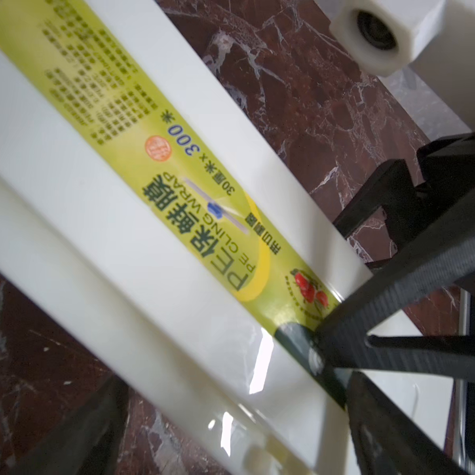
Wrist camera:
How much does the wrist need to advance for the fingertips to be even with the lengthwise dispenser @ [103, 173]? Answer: ~1.1 centimetres.
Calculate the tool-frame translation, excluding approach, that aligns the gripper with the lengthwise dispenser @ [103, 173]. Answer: Left by 3.6 centimetres, up by 6.9 centimetres.
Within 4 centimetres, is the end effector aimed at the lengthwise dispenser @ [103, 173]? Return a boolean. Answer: False
